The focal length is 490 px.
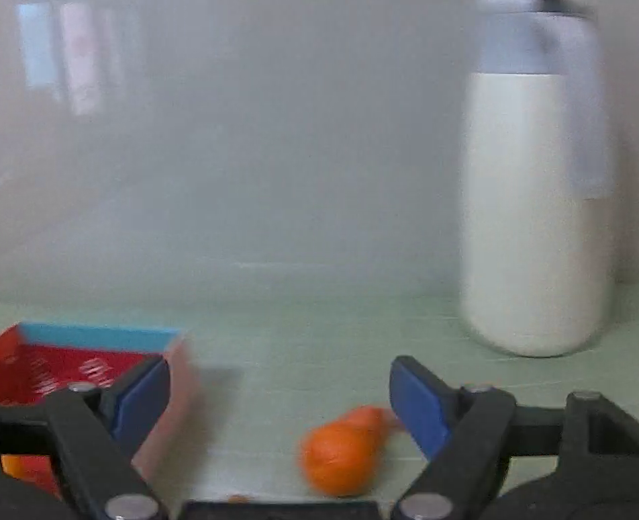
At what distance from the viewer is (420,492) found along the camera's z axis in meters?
0.062

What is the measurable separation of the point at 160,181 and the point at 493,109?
337mm

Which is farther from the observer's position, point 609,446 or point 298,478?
point 298,478

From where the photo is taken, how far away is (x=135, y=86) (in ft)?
1.522

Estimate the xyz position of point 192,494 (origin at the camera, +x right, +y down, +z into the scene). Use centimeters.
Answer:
(-7.4, 14.1, 27.1)

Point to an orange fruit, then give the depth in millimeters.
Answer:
(343, 452), 252 millimeters

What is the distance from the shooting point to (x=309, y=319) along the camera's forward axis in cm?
45.8

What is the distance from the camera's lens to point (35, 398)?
0.361 metres

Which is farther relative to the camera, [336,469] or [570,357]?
[570,357]

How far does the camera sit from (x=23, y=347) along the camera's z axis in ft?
1.210

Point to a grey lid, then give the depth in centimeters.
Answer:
(510, 41), 29.0 centimeters

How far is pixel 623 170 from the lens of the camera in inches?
16.15

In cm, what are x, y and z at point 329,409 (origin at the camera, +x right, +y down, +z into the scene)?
(0.8, 10.4, 33.8)

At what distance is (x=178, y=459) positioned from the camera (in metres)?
0.301

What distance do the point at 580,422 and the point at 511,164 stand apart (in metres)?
0.269

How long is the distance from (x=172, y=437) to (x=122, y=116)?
0.333 metres

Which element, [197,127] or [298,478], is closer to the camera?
[298,478]

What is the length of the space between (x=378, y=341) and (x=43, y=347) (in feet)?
0.929

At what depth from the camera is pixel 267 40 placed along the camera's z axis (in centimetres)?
42.8
